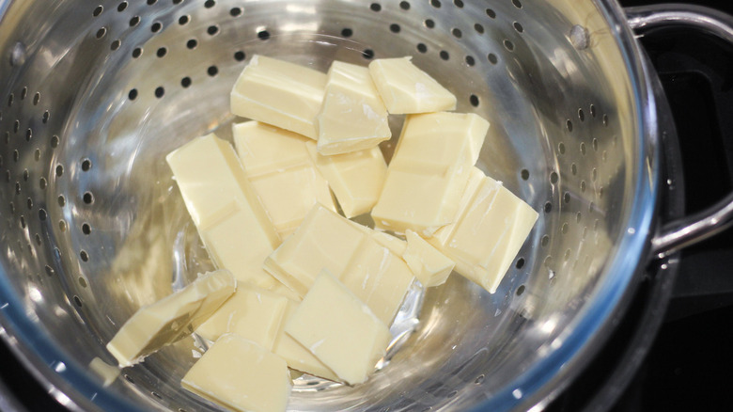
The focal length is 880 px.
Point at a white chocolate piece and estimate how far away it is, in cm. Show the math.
Location: (224, 207)
Endpoints: (190, 141), (265, 286)
Apparent size = √((265 − 190)² + (286 − 141)²) = 163 px
True size ≈ 5.0 cm
Distance = focal length × true size / apparent size = 880 × 5.0 / 163 = 27.0 cm
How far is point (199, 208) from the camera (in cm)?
27.1
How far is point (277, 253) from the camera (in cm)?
25.8
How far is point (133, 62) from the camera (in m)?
0.272
